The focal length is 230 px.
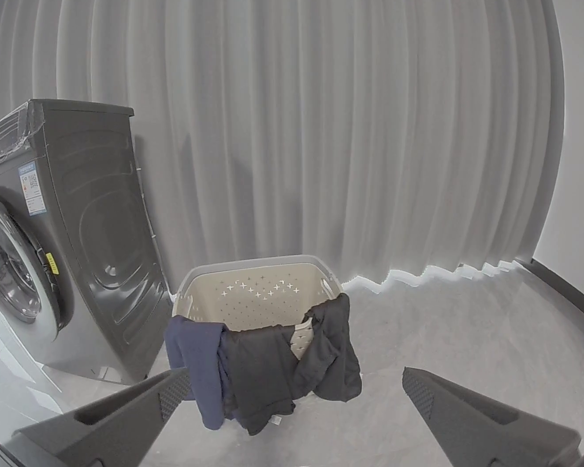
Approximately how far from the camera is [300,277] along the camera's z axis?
68.5 centimetres

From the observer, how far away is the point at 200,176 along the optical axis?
2.826 ft

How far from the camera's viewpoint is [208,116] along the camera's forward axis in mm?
812

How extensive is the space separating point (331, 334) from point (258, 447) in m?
0.380

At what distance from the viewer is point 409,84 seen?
0.754m

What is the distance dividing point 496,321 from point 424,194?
2.260ft

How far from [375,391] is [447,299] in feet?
2.177

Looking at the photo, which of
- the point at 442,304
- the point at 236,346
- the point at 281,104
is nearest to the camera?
the point at 236,346

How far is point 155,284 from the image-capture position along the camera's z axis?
76.6cm

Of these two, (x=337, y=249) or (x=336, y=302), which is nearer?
(x=336, y=302)

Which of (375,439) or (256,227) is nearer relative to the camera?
(375,439)

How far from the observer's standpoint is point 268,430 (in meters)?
0.480

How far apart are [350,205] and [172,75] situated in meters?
0.895

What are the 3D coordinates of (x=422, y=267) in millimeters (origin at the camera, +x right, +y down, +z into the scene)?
(688, 170, 1109)

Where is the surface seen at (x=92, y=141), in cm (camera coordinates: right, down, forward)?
(-51.3, -25.2, 46.2)

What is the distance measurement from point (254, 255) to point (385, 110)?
0.823 meters

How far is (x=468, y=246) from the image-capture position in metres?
1.115

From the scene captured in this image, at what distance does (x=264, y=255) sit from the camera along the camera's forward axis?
0.993 meters

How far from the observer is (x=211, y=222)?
3.119ft

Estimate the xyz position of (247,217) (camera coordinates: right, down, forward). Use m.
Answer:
(-0.191, -0.070, 0.975)

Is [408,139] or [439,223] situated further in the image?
[439,223]

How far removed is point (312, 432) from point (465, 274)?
4.084 ft

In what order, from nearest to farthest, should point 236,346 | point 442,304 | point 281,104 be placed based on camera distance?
point 236,346, point 281,104, point 442,304
